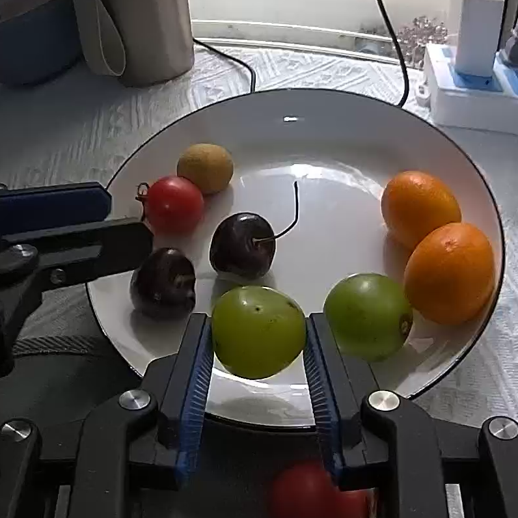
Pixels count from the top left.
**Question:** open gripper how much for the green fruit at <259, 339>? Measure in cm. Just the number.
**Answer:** 3

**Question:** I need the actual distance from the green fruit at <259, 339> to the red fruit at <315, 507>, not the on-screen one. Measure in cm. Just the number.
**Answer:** 5

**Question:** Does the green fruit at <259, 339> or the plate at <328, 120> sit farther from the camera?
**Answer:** plate

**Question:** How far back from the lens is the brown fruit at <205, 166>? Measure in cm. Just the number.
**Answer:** 19

